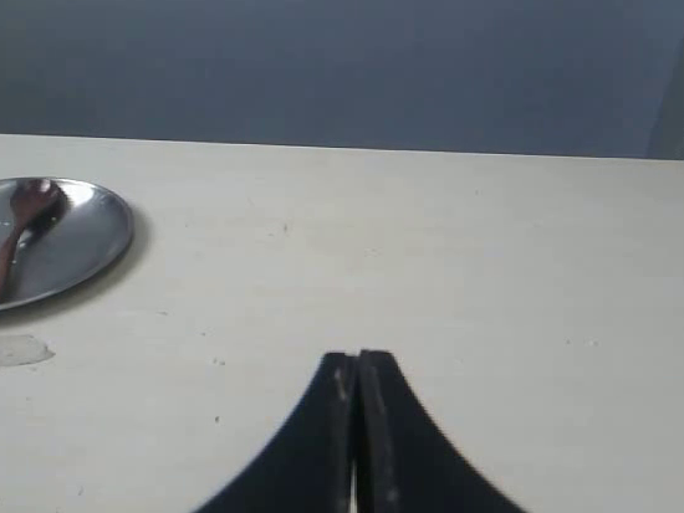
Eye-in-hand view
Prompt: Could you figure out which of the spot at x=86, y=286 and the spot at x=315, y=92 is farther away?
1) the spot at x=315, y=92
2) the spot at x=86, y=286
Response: 1

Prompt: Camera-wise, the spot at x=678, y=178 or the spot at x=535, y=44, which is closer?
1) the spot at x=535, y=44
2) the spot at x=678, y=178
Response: 2

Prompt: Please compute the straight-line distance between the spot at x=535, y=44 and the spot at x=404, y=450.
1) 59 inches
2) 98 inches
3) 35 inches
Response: 3

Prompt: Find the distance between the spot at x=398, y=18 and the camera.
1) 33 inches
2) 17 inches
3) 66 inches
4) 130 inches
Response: 1

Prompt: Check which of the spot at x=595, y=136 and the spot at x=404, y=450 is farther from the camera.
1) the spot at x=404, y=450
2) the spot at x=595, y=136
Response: 2

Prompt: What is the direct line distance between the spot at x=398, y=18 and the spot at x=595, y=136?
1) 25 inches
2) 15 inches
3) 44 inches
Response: 2

